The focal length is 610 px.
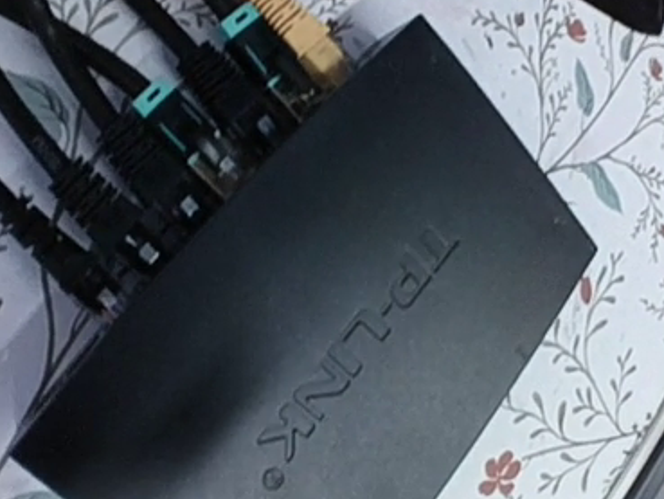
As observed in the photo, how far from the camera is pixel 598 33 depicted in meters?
0.236

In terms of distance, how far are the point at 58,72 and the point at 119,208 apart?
45 millimetres

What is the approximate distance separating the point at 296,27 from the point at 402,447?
0.389ft

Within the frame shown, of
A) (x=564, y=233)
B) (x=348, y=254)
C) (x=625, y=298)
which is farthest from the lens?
(x=625, y=298)

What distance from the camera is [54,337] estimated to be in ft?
0.488

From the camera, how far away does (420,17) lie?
16.8cm

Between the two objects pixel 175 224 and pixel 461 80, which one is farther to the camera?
pixel 461 80

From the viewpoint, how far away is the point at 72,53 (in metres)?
0.140

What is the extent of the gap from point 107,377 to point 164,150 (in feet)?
0.183

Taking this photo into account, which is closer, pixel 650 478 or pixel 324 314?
pixel 324 314

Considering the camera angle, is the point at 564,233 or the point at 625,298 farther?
the point at 625,298

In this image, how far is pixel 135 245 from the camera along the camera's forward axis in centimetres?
14.3

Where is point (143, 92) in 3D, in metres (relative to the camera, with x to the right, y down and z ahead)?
(-0.048, -0.039, 0.147)

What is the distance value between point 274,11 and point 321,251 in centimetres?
6.8

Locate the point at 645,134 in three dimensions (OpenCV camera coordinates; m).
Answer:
(0.139, -0.053, 0.246)

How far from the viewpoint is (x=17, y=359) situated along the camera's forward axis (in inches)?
5.68

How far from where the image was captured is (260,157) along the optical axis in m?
0.156

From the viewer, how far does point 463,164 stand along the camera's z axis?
172mm

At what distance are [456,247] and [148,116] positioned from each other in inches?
3.56

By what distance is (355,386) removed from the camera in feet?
0.512

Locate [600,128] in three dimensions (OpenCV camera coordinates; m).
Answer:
(0.110, -0.051, 0.234)

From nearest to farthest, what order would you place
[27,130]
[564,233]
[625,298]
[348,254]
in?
[27,130]
[348,254]
[564,233]
[625,298]
